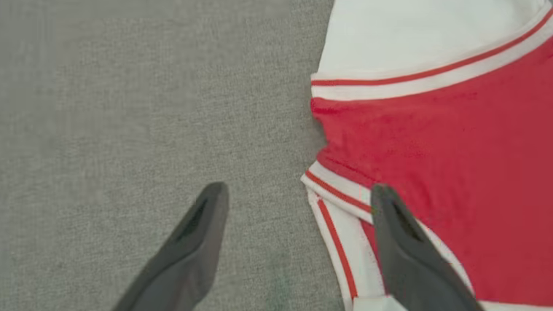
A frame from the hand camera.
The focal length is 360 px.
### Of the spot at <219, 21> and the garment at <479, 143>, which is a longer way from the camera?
The spot at <219, 21>.

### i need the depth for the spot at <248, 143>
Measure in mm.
217 millimeters.

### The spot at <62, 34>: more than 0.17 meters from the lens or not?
Yes.

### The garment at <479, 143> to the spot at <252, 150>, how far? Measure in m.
0.133 meters.

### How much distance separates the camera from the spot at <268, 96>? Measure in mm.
227 millimeters.

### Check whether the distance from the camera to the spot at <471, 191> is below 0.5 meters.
Yes.

